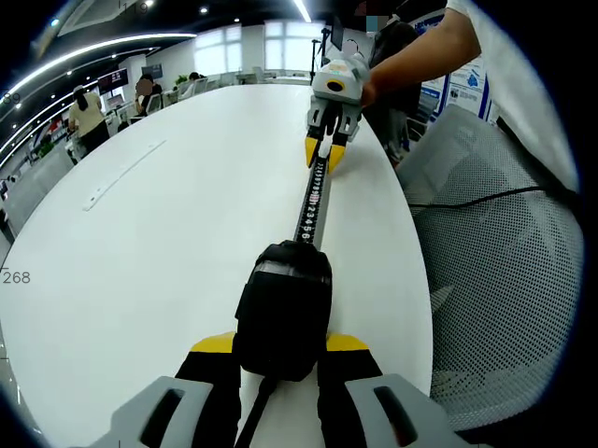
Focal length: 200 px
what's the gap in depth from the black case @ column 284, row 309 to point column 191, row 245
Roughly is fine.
around 122 millimeters
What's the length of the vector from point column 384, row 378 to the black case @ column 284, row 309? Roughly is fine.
around 54 millimeters
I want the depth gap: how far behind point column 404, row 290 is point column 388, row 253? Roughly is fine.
around 33 millimeters
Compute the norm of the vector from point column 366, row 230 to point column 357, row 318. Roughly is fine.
around 117 millimeters
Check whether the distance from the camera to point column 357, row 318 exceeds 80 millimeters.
yes
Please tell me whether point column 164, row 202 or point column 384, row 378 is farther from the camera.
point column 164, row 202
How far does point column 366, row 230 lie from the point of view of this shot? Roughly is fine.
around 237 millimeters
